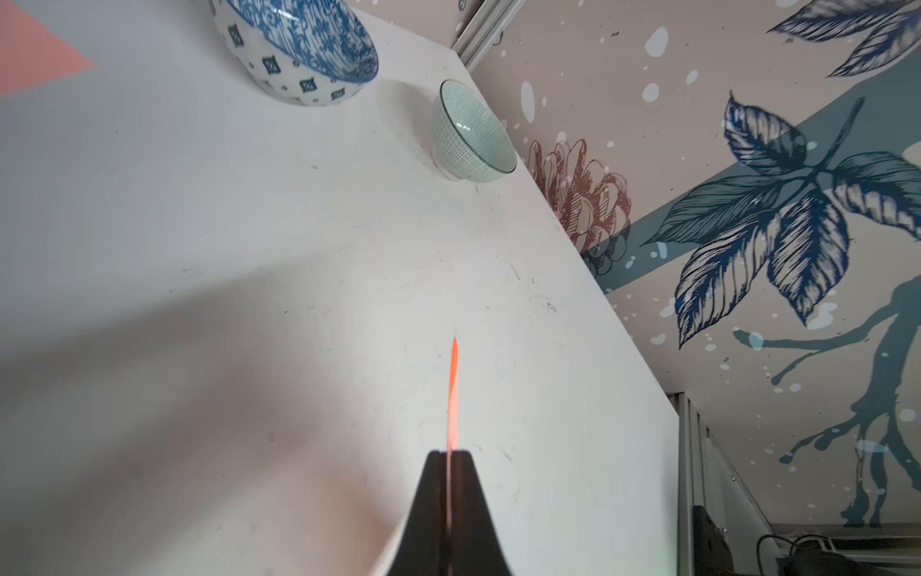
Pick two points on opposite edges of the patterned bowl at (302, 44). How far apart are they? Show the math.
Physical size: about 10.7 cm
Edges: (232, 53), (376, 53)
Size in pixels = 376 - 232 = 144 px
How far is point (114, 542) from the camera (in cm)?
11.4
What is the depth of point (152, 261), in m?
0.16
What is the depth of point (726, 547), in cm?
41.2
